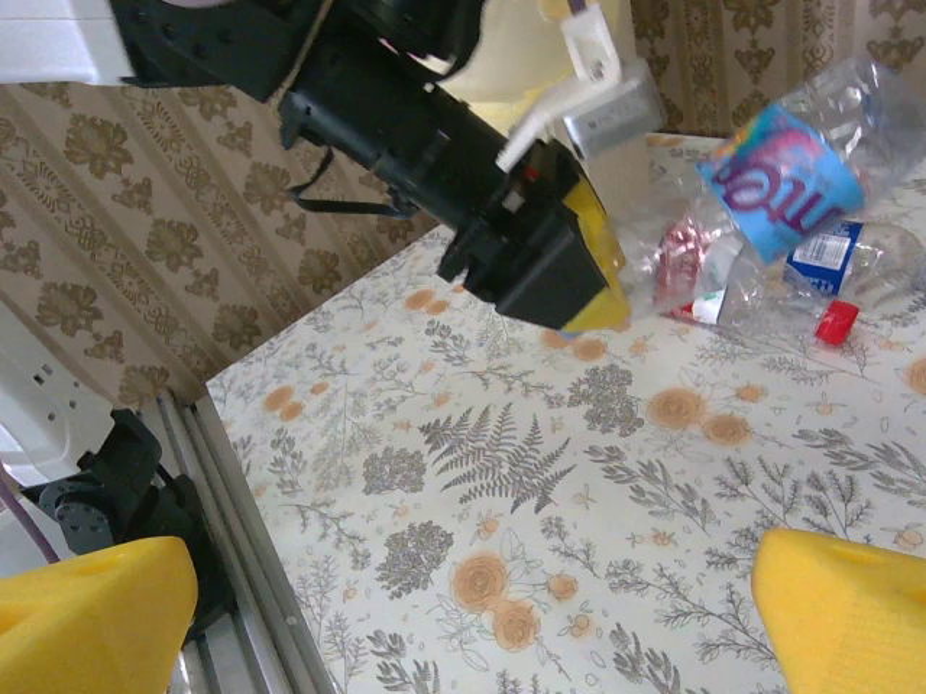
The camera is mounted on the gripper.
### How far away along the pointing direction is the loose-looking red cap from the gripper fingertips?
roughly 30.0 cm

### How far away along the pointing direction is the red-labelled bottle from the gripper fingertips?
roughly 37.3 cm

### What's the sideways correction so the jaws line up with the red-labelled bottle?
right 18.6 cm

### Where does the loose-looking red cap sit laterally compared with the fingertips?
right 26.7 cm

